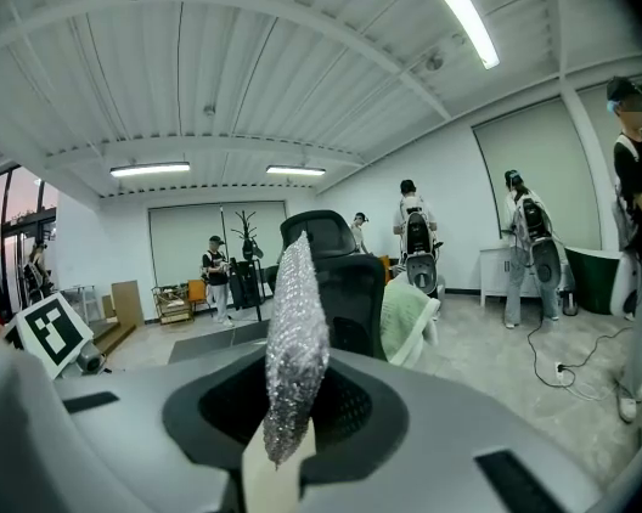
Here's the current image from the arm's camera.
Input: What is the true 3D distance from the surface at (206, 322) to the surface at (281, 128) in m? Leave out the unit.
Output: 3.52
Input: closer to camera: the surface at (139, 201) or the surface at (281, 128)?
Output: surface at (281, 128)
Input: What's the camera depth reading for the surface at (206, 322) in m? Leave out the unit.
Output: 2.83
